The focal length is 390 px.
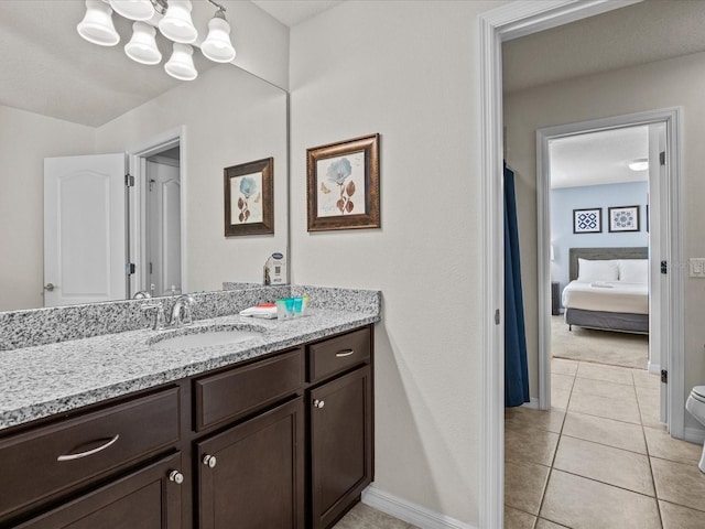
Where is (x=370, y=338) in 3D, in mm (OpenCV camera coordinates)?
(86, 352, 1833)

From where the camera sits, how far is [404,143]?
1777 millimetres

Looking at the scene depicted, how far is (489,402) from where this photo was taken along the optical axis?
5.11ft

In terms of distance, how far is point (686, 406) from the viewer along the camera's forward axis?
228 cm

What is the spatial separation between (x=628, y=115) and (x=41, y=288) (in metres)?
3.45

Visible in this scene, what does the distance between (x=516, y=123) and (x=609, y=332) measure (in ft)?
13.3

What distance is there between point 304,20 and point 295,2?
138 mm

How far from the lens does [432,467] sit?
5.59 feet

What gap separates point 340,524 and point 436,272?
120 centimetres

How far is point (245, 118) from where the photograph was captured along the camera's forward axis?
6.75 ft

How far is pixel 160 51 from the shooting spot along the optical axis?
167cm

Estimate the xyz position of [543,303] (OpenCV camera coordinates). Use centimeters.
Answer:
(146, 30, 296)

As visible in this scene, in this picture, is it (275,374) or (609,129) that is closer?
(275,374)

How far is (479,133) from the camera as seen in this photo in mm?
1570

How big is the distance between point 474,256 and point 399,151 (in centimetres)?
60

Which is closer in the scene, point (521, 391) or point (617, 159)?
point (521, 391)

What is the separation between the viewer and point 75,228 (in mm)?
1408

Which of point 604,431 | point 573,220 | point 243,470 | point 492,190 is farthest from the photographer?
point 573,220

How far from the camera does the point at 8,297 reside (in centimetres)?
124

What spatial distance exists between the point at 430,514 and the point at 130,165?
1950 mm

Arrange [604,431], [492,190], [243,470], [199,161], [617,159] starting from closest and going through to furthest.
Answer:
[243,470] < [492,190] < [199,161] < [604,431] < [617,159]

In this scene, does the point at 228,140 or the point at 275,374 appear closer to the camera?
the point at 275,374

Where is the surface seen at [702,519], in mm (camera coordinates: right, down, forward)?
(1553, 1132, 1718)
